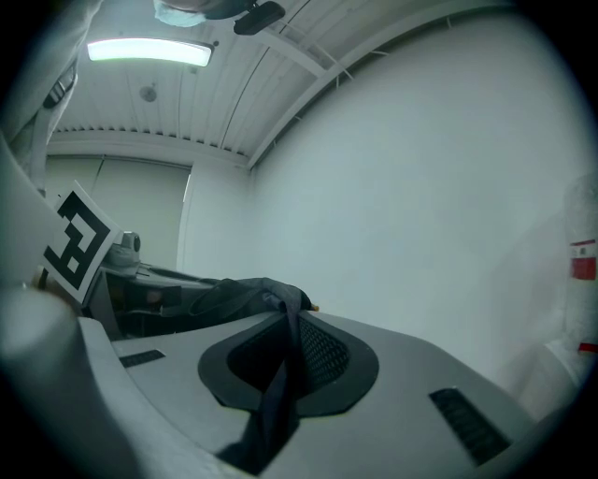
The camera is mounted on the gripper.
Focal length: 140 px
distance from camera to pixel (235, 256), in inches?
approximately 83.0 inches
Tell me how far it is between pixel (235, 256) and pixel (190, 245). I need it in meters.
approximately 0.710 meters
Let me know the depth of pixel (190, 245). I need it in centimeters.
approximately 175.9 centimeters
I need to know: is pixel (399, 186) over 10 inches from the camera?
yep
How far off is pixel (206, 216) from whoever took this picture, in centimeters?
approximately 193.3 centimeters
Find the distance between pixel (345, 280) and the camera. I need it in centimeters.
approximately 78.6 centimeters
